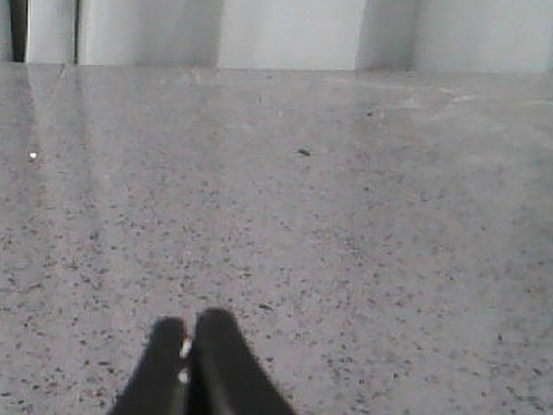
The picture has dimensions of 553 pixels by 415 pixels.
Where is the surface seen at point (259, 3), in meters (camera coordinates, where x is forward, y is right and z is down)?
(0.629, -0.014, -0.169)

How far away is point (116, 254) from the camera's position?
1.105ft

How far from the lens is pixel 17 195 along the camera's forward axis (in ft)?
1.251

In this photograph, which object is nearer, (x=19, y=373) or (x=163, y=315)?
(x=19, y=373)

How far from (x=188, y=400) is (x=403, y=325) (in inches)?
8.97

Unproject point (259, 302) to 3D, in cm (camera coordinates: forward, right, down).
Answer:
(31.3, -0.7, 3.8)

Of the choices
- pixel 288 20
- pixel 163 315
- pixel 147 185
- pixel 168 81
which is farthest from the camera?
pixel 288 20

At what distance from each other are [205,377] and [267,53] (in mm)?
575

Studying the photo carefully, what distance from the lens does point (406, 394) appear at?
270 millimetres

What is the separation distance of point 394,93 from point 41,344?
1.294 feet

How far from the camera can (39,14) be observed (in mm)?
593

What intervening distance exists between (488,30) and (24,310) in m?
0.504

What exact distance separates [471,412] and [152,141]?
0.881 feet

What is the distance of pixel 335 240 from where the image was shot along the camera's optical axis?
368mm

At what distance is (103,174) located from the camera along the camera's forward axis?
1.361ft

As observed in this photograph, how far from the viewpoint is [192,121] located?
505 mm

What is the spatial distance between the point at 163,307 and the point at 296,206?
118 mm

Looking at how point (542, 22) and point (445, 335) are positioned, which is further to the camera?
point (542, 22)

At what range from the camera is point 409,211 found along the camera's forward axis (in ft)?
1.325

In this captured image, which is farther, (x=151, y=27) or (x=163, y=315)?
(x=151, y=27)

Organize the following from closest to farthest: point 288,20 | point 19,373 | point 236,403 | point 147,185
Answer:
point 236,403
point 19,373
point 147,185
point 288,20

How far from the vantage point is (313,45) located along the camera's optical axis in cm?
64.6

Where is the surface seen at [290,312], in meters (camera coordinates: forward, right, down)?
(0.308, 0.005, 0.041)
